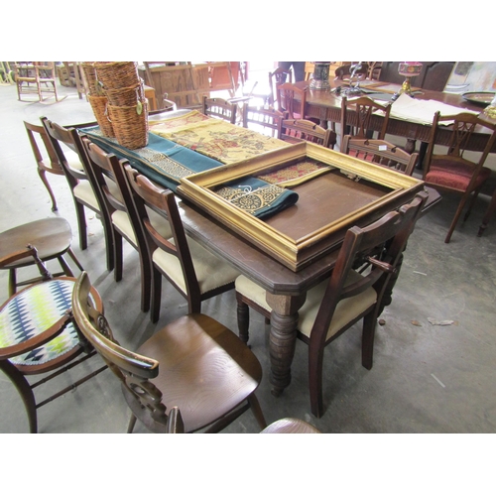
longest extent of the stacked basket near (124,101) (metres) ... 0.45
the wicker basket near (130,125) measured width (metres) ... 0.23
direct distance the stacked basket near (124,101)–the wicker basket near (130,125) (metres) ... 0.12
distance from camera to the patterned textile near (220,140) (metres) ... 2.23
